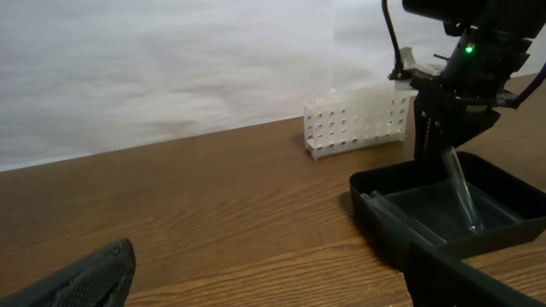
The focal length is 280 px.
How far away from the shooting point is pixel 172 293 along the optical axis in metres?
0.285

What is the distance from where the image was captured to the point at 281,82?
2.016 feet

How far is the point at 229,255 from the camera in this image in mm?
321

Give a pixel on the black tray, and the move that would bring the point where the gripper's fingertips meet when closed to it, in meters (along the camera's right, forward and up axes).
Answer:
[374,192], offset (0.145, 0.275, -0.015)

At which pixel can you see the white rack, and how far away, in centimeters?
[358,124], 48.0 centimeters

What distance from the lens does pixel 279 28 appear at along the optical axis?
563 millimetres

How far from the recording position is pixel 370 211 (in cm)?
31.0

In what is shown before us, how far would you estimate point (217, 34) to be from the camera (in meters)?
0.544

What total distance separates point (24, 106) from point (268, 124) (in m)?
0.489

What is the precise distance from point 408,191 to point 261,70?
14.84 inches

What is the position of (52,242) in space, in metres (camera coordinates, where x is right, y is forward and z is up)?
(-0.292, 0.373, -0.120)

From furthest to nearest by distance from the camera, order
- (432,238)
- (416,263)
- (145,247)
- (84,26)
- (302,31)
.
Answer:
(302,31) > (84,26) > (145,247) > (432,238) > (416,263)

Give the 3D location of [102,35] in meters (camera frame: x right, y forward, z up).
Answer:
(-0.302, 0.503, 0.219)

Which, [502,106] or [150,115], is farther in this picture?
[150,115]

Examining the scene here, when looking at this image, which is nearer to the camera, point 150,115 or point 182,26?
point 182,26

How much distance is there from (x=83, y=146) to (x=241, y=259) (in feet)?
1.571

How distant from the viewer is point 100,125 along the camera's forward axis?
0.578 metres

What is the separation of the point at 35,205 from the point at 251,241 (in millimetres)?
385

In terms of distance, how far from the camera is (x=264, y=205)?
0.394 meters

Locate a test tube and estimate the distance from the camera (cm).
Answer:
[461, 192], 32.2 cm
